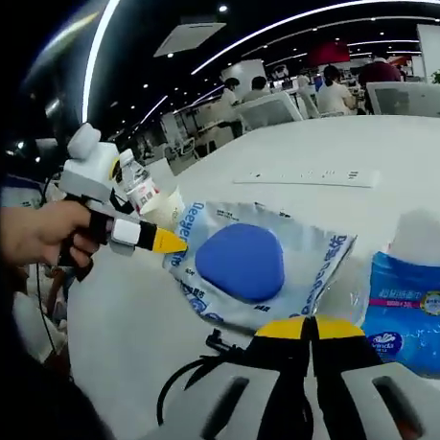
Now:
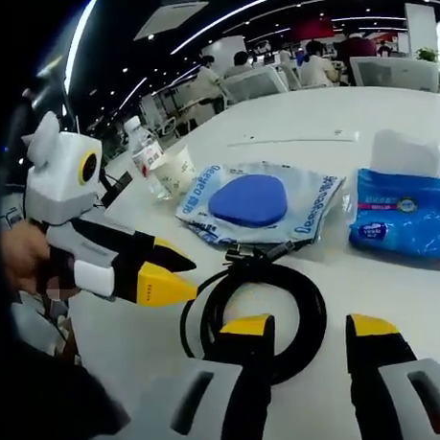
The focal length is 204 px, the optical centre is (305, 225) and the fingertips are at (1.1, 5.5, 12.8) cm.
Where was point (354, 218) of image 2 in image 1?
[362, 316]
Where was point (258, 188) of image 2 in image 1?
[249, 245]
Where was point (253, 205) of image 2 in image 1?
[243, 271]
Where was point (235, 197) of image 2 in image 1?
[223, 256]
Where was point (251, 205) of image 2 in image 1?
[241, 270]
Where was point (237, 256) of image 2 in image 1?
[218, 345]
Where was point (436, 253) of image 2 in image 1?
out of view
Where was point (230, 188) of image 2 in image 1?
[218, 240]
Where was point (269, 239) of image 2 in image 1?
[259, 325]
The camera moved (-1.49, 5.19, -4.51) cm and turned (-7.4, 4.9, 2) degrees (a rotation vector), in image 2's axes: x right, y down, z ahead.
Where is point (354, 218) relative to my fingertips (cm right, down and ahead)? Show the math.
Same point in image 1: (362, 316)
Lens distortion: too large to triangulate
Estimated depth ≈ 17.9 cm
Right of the camera = (x - centre x) × depth / focal length = (354 - 305) × 17.9 / 204 = 4.3 cm
Down from the camera = (y - centre y) × depth / focal length = (218 - 225) × 17.9 / 204 = -0.6 cm
Offset = (right, down, depth) - fingertips = (4.3, -0.6, 17.9) - (1.1, 5.5, 12.8) = (3.2, -6.1, 5.1) cm
Between the fingers? no
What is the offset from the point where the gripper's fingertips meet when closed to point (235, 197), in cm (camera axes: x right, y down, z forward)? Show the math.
Same point in image 1: (223, 256)
Lens distortion: too large to triangulate
Estimated depth ≈ 24.9 cm
Right of the camera ≈ -9.0 cm
Down from the camera ≈ -3.6 cm
Offset = (right, down, depth) - fingertips = (-9.0, -3.6, 24.9) - (1.1, 5.5, 12.8) = (-10.1, -9.1, 12.1) cm
Between the fingers? no
